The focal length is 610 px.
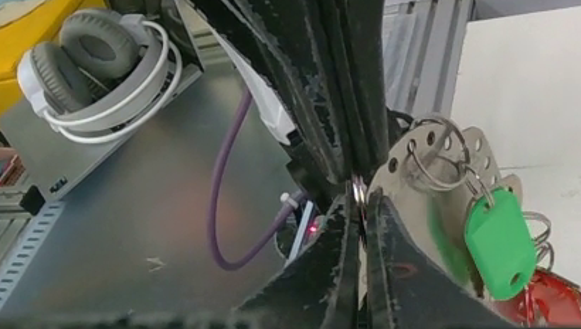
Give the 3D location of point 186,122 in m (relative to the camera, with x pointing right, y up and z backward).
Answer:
(-0.123, 0.052, -0.765)

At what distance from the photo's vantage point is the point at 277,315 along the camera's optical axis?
0.080 meters

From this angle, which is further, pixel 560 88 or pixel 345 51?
pixel 560 88

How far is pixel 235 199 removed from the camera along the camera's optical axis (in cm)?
63.8

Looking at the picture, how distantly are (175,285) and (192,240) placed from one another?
0.165 feet

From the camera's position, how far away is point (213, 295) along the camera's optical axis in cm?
56.8

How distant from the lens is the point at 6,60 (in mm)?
2267

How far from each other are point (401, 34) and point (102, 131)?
0.378 m

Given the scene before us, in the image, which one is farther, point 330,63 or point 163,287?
point 163,287

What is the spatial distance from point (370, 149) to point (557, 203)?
375mm

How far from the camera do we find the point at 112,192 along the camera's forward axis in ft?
2.430

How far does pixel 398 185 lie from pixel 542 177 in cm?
36.6

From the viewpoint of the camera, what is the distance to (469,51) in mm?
616

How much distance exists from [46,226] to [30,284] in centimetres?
8.1

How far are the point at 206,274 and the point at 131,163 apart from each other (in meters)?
0.230

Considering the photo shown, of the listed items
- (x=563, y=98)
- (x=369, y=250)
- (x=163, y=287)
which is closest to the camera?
(x=369, y=250)

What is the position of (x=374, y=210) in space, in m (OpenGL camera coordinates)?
(0.018, -0.010, -0.128)

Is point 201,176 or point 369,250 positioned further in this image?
point 201,176

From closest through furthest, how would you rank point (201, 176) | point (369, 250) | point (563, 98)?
1. point (369, 250)
2. point (563, 98)
3. point (201, 176)

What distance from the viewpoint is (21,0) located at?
249.1 cm

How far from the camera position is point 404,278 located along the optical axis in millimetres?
91

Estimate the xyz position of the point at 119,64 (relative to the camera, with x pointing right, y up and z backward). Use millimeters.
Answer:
(-225, 135, -850)

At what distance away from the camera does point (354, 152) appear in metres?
0.138
